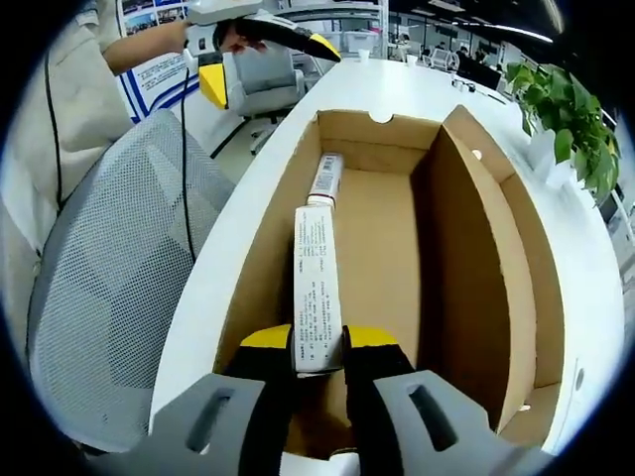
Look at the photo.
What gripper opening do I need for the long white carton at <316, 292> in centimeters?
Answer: 2.7
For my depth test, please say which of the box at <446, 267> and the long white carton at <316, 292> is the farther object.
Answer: box
